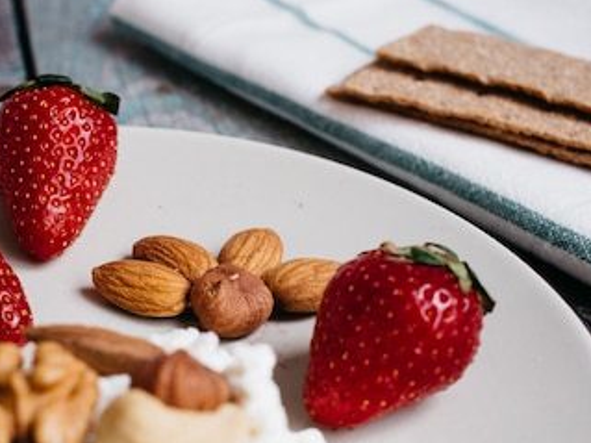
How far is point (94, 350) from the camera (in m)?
0.352
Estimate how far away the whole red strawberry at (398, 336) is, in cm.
36.4
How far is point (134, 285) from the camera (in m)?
0.403
